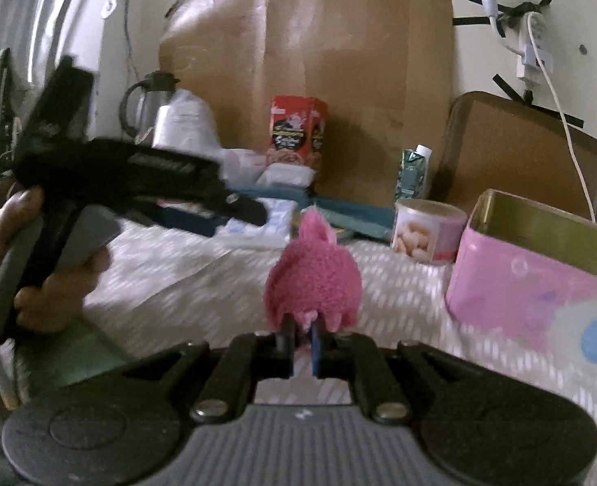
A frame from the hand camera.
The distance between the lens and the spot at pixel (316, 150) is 21.6 inches.
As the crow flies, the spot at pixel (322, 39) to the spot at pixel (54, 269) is 24.7 inches.
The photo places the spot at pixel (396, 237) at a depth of 12.4 inches.
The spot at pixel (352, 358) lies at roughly 3.1 inches from the camera.
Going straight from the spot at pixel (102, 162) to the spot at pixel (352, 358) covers 5.7 inches.
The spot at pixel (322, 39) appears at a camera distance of 20.8 inches.
